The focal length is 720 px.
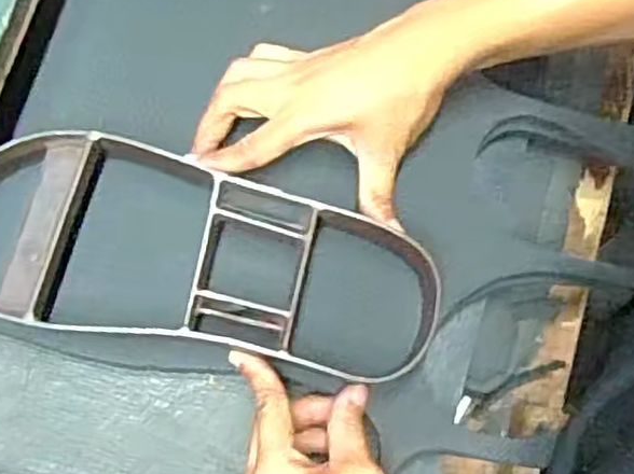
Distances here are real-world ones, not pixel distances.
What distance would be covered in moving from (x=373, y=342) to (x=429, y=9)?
19.7 centimetres

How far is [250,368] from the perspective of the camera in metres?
0.418

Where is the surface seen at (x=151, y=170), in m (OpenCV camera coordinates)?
(-0.109, -0.044, 0.466)

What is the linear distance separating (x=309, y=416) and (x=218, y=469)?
68 millimetres

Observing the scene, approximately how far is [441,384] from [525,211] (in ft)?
0.486

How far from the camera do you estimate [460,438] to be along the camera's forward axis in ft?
1.445

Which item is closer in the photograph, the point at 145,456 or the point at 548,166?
the point at 145,456

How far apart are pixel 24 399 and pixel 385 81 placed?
0.975ft

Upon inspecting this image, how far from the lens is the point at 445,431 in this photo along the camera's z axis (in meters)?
0.442

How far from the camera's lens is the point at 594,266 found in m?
0.485

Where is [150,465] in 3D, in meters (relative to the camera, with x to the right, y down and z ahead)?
(-0.105, 0.145, 0.438)

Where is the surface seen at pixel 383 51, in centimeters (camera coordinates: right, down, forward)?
(3.7, -10.9, 43.6)

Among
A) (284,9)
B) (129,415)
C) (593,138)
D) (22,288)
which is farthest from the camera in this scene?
(284,9)

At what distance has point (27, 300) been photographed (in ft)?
1.313

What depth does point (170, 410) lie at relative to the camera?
447mm

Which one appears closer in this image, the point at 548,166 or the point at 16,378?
the point at 16,378

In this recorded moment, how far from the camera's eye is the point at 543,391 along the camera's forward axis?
0.537 metres

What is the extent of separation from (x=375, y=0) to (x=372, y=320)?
1.088 feet

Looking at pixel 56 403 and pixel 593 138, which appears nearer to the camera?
pixel 56 403

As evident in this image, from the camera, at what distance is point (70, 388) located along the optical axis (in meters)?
0.442

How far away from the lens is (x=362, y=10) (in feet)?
2.128

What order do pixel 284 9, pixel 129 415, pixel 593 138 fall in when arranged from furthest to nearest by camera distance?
pixel 284 9, pixel 593 138, pixel 129 415

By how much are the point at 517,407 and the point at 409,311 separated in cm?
15.4
